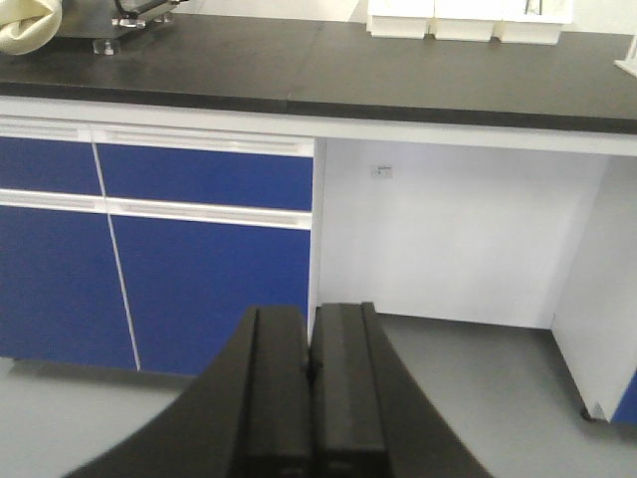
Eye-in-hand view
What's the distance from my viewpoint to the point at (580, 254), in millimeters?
About 1228 mm
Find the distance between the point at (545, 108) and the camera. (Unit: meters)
About 0.765 m
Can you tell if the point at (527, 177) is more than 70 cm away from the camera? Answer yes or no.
Yes
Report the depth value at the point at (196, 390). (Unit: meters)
About 0.081 m
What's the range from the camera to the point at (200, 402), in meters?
About 0.078 m
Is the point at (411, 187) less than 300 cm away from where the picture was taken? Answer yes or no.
Yes
